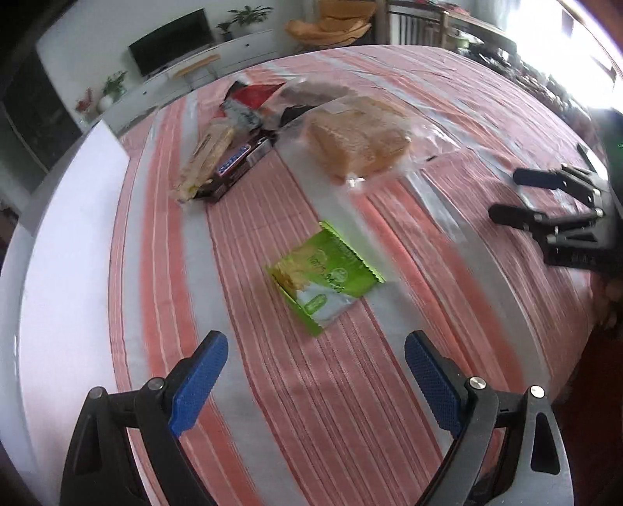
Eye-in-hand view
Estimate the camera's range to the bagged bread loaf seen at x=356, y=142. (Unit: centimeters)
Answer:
15.2
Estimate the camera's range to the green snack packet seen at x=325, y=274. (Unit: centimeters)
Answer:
15.1
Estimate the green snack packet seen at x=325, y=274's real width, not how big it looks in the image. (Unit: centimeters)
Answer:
5.4
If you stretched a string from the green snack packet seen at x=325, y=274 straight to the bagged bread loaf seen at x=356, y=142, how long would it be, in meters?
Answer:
0.096
